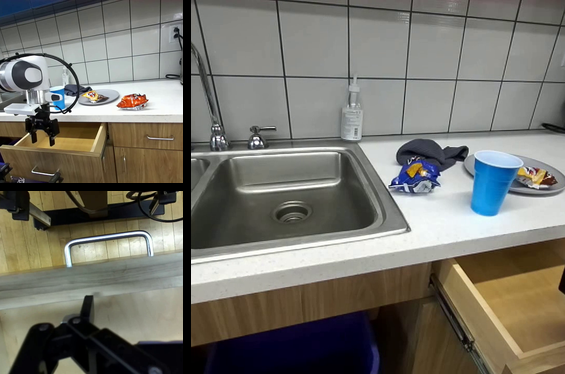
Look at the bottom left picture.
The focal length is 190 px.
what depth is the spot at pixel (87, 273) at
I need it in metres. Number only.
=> 0.158
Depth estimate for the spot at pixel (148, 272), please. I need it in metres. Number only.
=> 0.154
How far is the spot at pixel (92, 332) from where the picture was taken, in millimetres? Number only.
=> 100
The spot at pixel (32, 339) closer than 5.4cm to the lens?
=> No
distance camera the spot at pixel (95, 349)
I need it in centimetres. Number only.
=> 9.2
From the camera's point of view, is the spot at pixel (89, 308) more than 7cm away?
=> Yes
